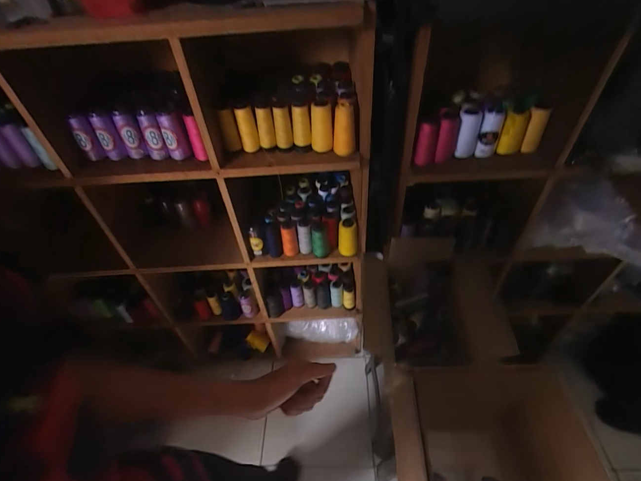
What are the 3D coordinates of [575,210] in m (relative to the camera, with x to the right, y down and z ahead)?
(0.725, -0.085, 0.947)

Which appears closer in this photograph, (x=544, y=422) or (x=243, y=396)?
(x=243, y=396)

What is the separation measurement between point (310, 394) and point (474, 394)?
56.3 centimetres

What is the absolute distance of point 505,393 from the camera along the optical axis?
0.793 m

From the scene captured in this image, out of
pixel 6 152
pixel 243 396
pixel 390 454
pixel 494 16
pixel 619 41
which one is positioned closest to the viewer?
pixel 243 396

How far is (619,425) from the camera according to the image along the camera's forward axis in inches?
47.62

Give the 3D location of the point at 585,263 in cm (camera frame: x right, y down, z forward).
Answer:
(83.0, 7.3, 104.4)

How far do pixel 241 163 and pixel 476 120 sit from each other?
1.746ft

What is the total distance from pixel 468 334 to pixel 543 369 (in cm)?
18.1

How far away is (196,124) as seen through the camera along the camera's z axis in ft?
2.258

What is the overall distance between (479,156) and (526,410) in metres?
0.606

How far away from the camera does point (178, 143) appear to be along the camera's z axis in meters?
0.733

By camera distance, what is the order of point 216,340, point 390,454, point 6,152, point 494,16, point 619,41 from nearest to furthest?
point 619,41 < point 494,16 < point 6,152 < point 390,454 < point 216,340

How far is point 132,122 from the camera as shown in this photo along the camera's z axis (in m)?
0.717

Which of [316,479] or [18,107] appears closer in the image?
[18,107]

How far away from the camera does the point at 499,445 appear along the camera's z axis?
76.2cm

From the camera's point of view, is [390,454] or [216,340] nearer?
[390,454]

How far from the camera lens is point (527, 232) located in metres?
0.900

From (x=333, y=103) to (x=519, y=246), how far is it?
652mm

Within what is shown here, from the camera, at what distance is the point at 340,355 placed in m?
1.443

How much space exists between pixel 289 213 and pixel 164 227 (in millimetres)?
390

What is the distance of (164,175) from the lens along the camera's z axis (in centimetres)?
76.1

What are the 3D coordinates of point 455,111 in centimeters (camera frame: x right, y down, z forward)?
(29.9, -28.4, 73.7)
